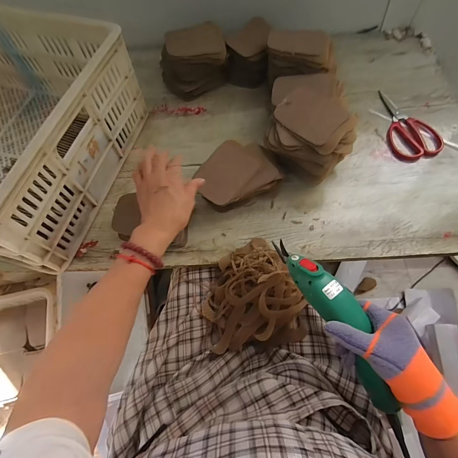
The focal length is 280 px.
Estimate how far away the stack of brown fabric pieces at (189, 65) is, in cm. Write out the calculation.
Edges: (193, 25), (193, 98)
Actual size ≈ 16.6 cm
Size in pixels = 98 − 25 = 73 px
Depth = focal length × actual size ÷ size in pixels = 280 × 16.6 ÷ 73 = 63.7 cm
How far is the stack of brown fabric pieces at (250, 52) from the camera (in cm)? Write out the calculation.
Edges: (255, 17), (249, 88)
Actual size ≈ 16.6 cm
Size in pixels = √((255 − 249)² + (88 − 17)²) = 71 px
Depth = focal length × actual size ÷ size in pixels = 280 × 16.6 ÷ 71 = 65.5 cm
